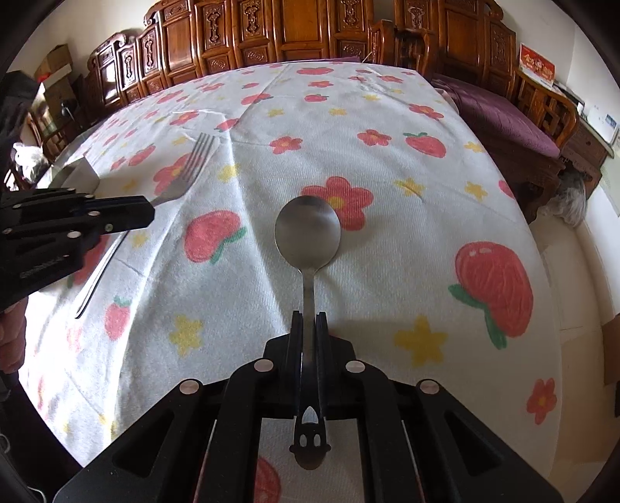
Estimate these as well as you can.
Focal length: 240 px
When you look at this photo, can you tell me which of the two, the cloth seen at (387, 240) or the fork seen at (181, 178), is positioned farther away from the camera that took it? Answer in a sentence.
The fork is deeper.

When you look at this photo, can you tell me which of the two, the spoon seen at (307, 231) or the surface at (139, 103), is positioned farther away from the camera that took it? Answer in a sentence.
The surface at (139, 103) is deeper.

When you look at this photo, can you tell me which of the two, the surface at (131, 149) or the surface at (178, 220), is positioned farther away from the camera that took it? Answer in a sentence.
The surface at (131, 149) is deeper.

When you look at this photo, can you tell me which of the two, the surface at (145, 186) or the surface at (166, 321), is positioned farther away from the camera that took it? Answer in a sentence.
The surface at (145, 186) is deeper.

